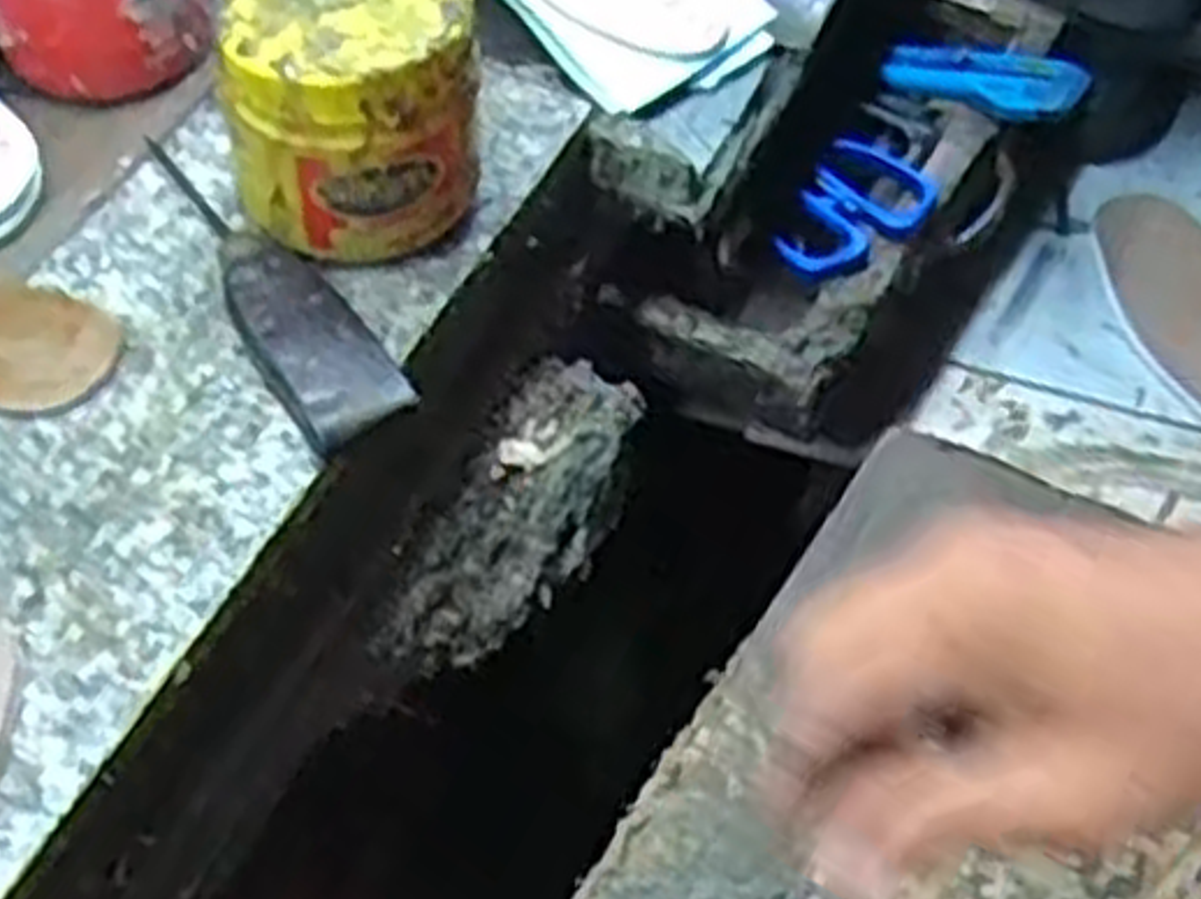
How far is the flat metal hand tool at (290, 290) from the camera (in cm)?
59.2
